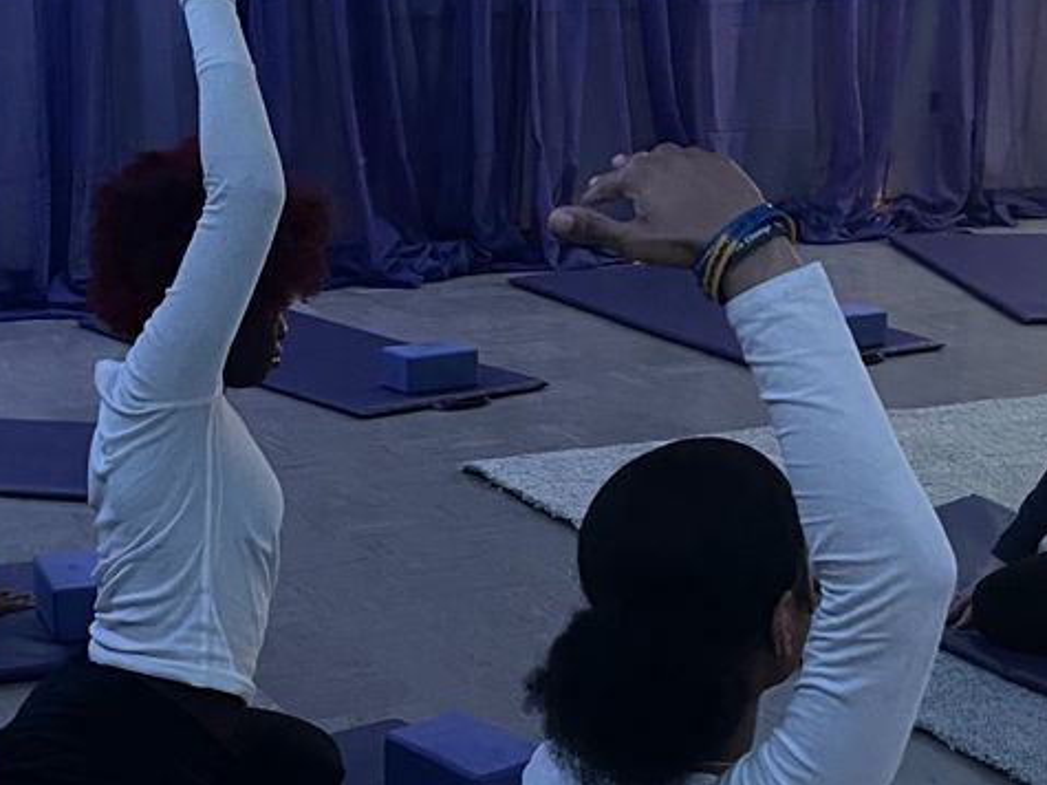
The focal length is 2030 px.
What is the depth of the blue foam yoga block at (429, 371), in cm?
494.1
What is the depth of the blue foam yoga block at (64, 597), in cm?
335.7
